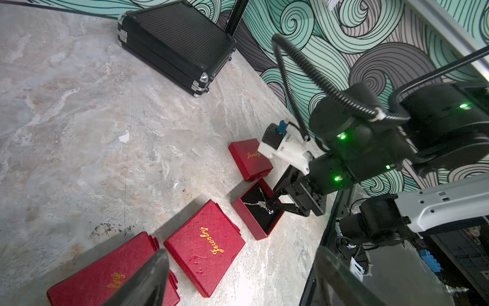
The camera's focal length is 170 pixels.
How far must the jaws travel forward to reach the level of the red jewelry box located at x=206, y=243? 3.9 inches or so.
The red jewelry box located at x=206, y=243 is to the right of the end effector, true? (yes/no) No
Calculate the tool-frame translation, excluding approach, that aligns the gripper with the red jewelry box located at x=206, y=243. The gripper should go 1.9 inches to the left and 4.7 inches down.
